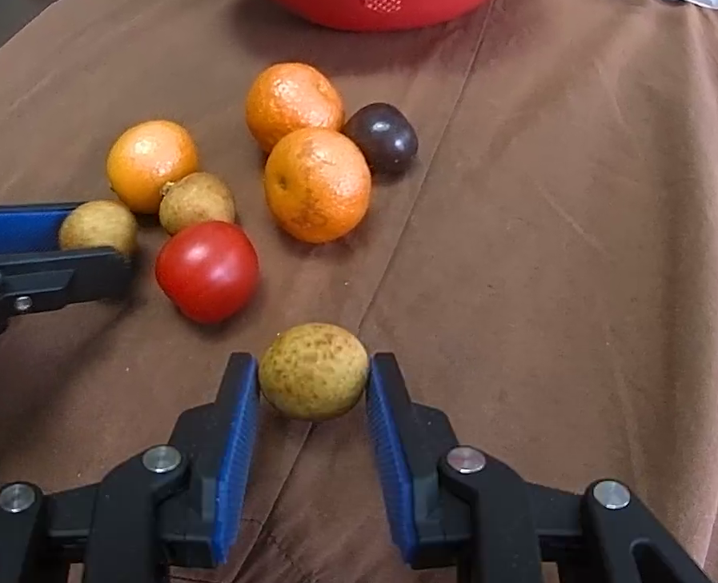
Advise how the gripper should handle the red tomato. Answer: Grip it gently around its sides so that its soft skin isn't crushed or split.
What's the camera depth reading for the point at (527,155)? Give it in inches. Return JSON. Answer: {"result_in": 7.2}
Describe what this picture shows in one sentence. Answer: Black grippers with blue pads hold small yellowish-brown fruits over a brown cloth, where orange citrus fruits, a red tomato and a dark purple fruit also lie near a red container.
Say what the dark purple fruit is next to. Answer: It is next to the two orange citrus fruits that are close together.
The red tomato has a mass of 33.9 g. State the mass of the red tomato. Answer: 33.9 g
